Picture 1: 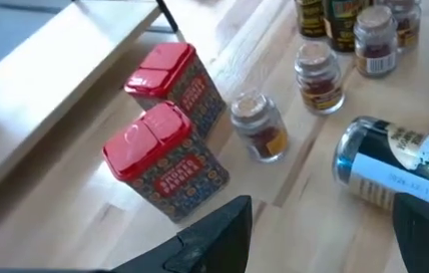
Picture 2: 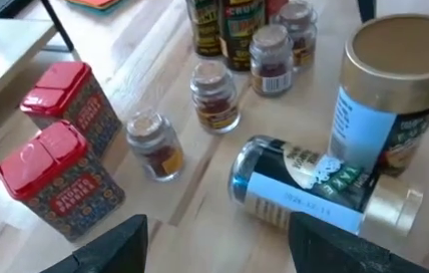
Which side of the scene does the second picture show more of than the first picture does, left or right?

right

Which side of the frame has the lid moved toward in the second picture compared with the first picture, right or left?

left

